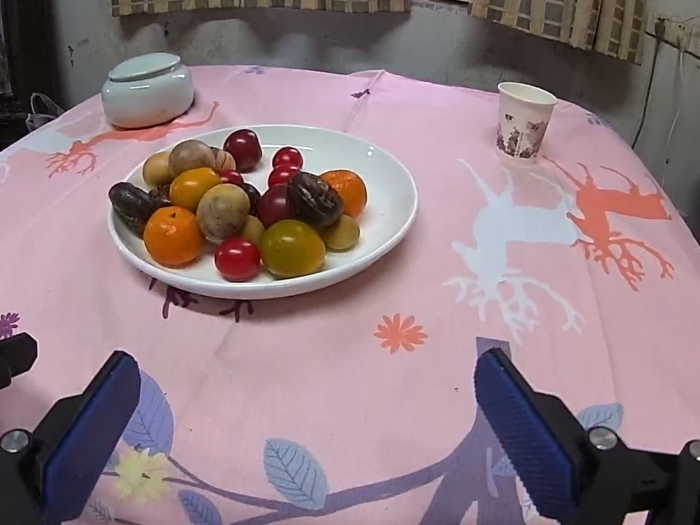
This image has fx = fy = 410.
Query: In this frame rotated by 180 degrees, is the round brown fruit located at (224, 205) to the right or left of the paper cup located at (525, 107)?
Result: right
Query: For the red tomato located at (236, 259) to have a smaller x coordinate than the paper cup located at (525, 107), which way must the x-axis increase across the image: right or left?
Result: right
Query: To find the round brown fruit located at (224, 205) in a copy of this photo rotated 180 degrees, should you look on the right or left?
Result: right
